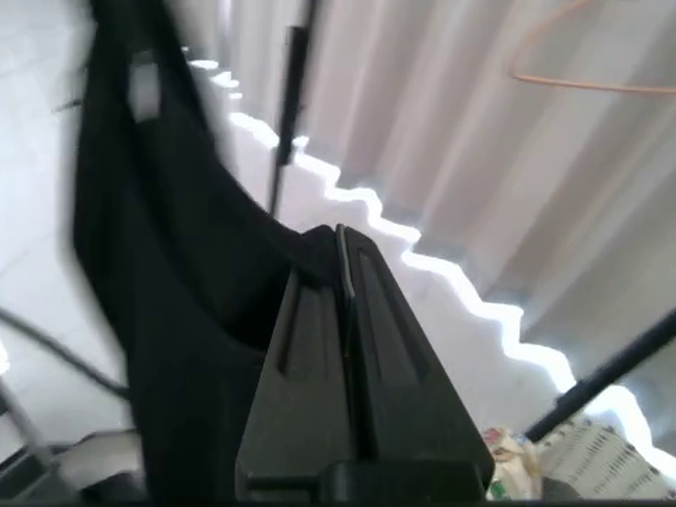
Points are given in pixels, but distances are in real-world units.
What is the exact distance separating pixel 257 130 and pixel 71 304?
39.83 inches

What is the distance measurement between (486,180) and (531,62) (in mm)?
336

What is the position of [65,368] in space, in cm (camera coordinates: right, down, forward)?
(-64.8, 27.3, 102.5)

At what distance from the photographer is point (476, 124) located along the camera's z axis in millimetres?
1300

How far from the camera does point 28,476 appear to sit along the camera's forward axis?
45.9 cm

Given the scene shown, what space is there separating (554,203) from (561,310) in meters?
0.309

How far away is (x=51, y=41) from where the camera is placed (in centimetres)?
193.4

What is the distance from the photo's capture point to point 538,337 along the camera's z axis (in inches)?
53.92

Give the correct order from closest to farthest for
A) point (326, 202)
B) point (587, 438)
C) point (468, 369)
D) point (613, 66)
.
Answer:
point (587, 438) → point (613, 66) → point (468, 369) → point (326, 202)

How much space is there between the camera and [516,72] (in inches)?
45.70

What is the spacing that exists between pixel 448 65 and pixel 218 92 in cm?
109.9

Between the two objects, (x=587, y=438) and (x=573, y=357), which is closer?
(x=587, y=438)

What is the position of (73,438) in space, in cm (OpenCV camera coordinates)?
(-56.9, 40.1, 93.0)

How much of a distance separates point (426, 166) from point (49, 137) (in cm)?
132.5

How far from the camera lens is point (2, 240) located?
1.215 metres

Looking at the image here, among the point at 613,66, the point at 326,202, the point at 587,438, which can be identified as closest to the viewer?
the point at 587,438

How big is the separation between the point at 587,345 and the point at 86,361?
4.315 ft

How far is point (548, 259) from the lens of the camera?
1311 millimetres

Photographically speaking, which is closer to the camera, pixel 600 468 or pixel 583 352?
pixel 600 468

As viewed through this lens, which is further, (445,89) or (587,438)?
(445,89)

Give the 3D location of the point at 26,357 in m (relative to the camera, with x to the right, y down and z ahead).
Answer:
(-0.744, 0.247, 1.017)

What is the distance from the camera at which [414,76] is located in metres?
1.389

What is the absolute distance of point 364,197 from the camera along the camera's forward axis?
167.1cm
